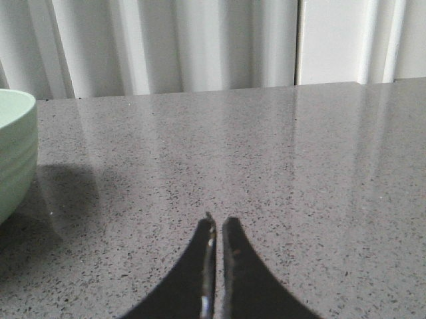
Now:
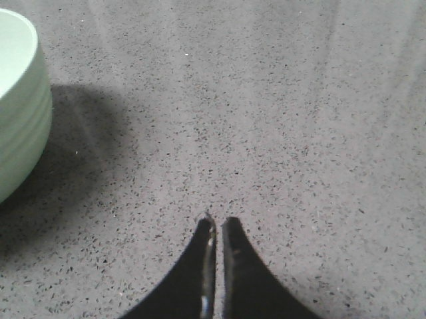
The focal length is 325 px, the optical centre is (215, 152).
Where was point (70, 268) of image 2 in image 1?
[29, 308]
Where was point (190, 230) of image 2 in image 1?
[156, 269]
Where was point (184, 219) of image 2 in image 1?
[152, 260]
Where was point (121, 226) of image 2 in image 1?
[87, 269]
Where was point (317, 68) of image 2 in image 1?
[275, 147]
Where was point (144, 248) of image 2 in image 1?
[108, 287]
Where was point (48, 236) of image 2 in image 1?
[10, 281]
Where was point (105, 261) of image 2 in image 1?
[66, 300]
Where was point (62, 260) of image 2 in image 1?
[21, 301]
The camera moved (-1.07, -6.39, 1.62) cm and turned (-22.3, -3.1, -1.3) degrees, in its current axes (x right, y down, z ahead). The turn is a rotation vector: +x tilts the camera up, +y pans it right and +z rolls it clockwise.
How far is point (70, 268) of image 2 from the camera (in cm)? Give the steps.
In image 1: (29, 308)
Lens distortion: small
Corrected for the turn = (29, 308) rotated by (22.3, 3.1, 1.3) degrees = (66, 165)
Disparity in y = 165 − 268 = -103 px
Pixels from centre = 165 − 152 = 13 px
Depth = (focal length × move down − pixels from centre × move ahead) / disparity = (325 × (-6.39) − 13 × 1.62) / (-103) = (-2076.75 − 21.06) / (-103) = -2097.81 / (-103) = 20.4 cm
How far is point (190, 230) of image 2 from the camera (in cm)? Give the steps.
In image 1: (156, 269)
Lens distortion: small
Corrected for the turn = (156, 269) rotated by (22.3, 3.1, 1.3) degrees = (176, 136)
Disparity in y = 136 − 230 = -94 px
Pixels from centre = 136 − 152 = -16 px
Depth = (focal length × move down − pixels from centre × move ahead) / disparity = (325 × (-6.39) − (-16) × 1.62) / (-94) = (-2076.75 − (-25.92)) / (-94) = -2050.83 / (-94) = 21.8 cm
